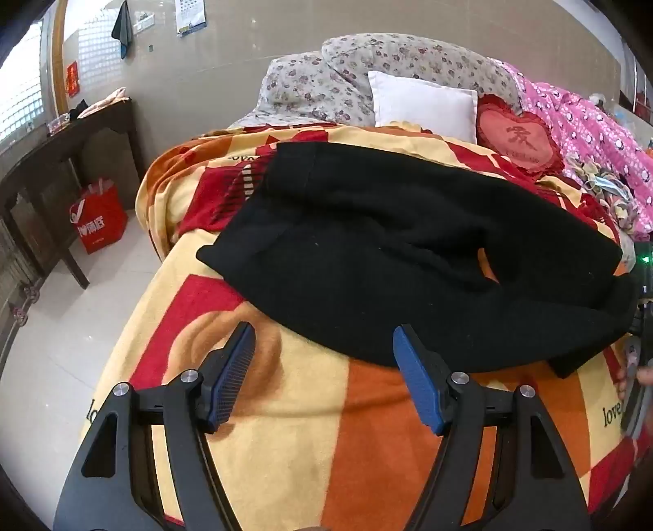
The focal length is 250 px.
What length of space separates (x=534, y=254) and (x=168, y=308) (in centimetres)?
39.4

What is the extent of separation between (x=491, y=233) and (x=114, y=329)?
1347mm

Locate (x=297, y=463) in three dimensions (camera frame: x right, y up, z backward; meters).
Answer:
(-0.017, -0.130, -0.129)

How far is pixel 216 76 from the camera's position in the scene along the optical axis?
37.55 inches

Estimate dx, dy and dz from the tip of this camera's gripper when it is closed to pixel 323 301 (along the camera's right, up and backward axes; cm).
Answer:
(0.1, 0.4, -9.4)

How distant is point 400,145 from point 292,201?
27.4 centimetres

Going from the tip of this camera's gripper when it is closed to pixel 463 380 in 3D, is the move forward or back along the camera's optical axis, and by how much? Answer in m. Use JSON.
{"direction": "back", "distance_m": 0.061}

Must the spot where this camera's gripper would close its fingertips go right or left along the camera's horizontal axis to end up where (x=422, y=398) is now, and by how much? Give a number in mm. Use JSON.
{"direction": "right", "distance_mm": 35}

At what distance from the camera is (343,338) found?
19.8cm

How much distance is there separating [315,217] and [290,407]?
0.707 ft

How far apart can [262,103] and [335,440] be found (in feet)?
3.545

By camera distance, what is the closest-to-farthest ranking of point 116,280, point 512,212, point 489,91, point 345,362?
point 345,362 < point 512,212 < point 489,91 < point 116,280

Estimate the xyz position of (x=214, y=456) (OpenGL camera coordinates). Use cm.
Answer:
(-7.8, -13.5, -13.0)

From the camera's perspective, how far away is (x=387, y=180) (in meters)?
0.289

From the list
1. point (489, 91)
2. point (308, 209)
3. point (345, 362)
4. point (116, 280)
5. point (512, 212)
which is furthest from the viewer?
point (116, 280)

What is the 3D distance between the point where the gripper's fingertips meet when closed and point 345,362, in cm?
7.3

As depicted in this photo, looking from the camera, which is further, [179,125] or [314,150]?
[179,125]

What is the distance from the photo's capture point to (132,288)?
40.94 inches

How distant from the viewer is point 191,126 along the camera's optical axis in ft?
3.745

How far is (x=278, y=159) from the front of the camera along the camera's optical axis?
317 mm

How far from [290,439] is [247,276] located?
0.157 meters

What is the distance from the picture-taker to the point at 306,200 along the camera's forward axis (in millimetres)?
295

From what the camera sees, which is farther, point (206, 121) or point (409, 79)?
point (206, 121)

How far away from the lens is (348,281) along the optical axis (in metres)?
0.239

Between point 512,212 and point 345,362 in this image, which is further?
point 512,212

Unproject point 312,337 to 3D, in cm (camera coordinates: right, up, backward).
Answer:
(-0.9, -5.8, -20.2)

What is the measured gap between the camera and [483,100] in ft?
2.258
